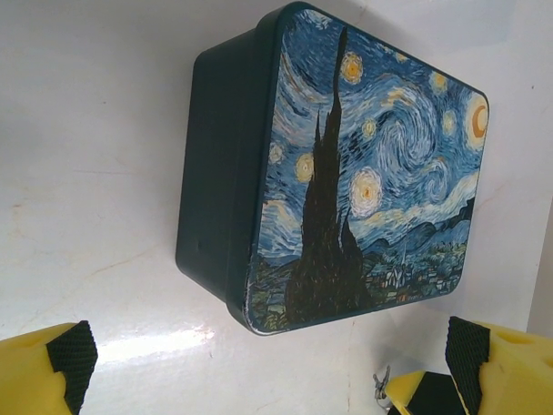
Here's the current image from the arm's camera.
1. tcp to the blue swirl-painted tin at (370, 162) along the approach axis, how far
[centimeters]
~8.8 centimeters
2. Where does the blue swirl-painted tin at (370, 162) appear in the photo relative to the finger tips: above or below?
above
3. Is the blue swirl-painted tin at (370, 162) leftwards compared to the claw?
no
